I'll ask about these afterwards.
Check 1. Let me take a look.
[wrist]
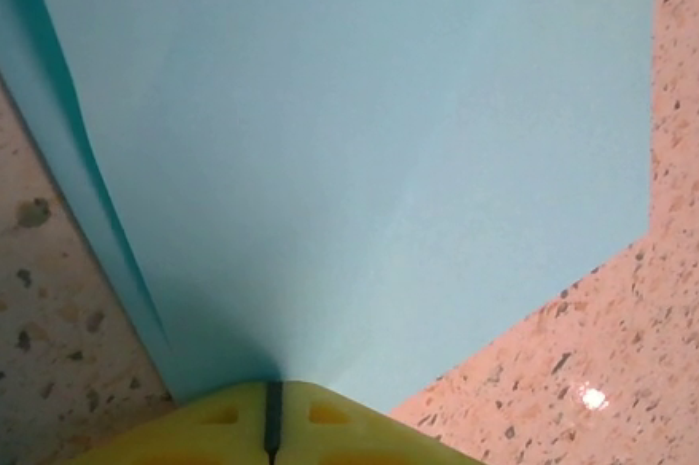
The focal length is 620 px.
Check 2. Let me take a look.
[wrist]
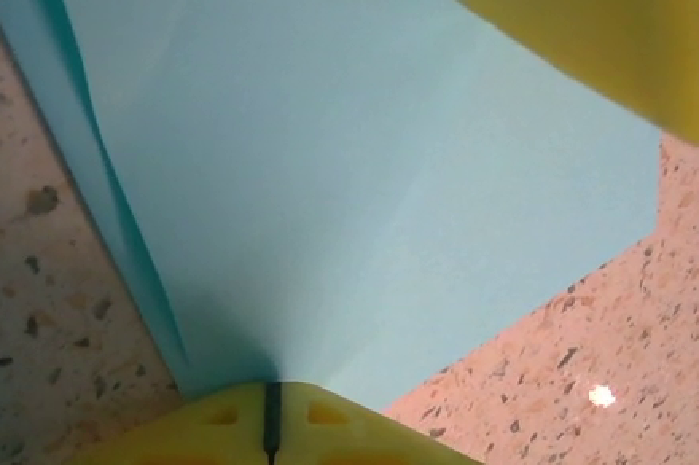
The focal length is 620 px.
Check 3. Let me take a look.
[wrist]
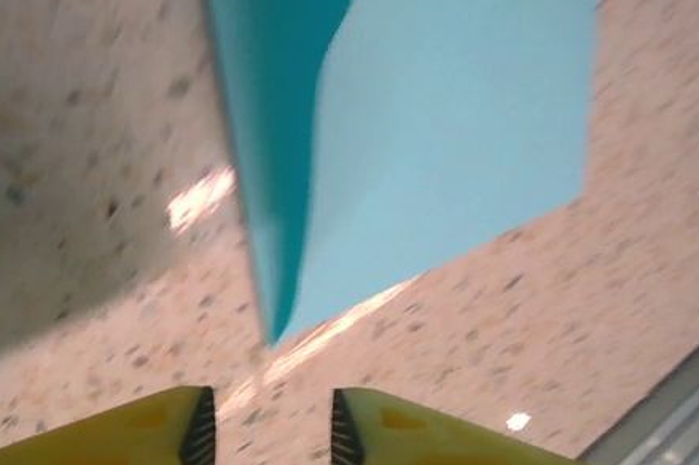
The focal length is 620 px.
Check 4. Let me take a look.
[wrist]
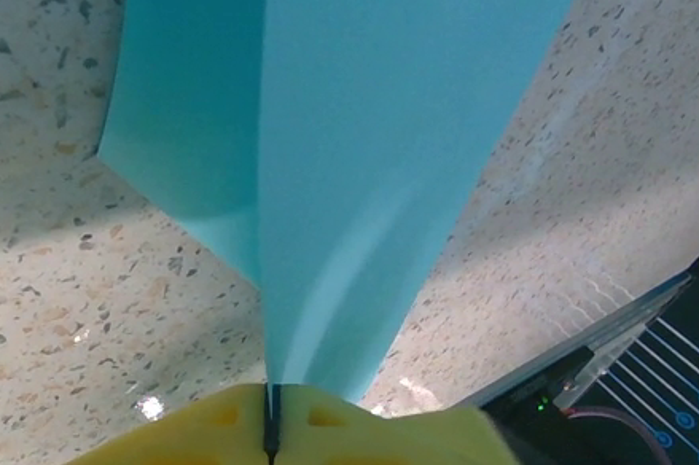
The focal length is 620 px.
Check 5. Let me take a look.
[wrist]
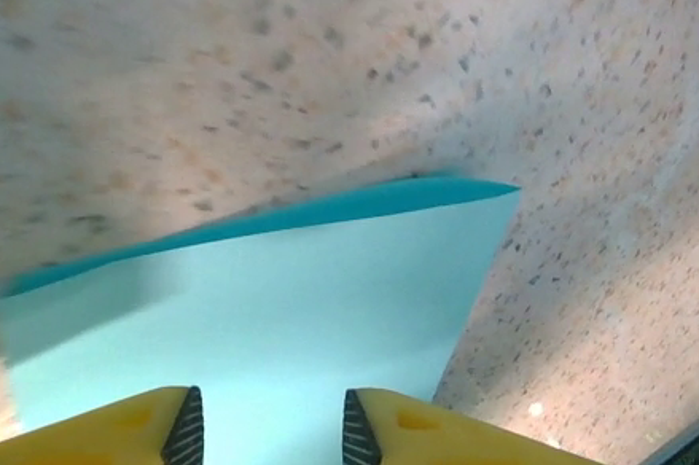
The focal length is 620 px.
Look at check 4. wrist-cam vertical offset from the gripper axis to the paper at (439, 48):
Up: 43 millimetres.
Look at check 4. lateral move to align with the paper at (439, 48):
Right: 31 millimetres.
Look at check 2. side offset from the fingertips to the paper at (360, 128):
Right: 12 millimetres.
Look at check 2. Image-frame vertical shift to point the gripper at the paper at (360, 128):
Up.
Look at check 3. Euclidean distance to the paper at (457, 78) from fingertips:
81 millimetres.
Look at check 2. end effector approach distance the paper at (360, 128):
12 millimetres.
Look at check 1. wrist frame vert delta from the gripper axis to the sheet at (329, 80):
Up: 49 millimetres.
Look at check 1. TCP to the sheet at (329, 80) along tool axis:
10 millimetres.
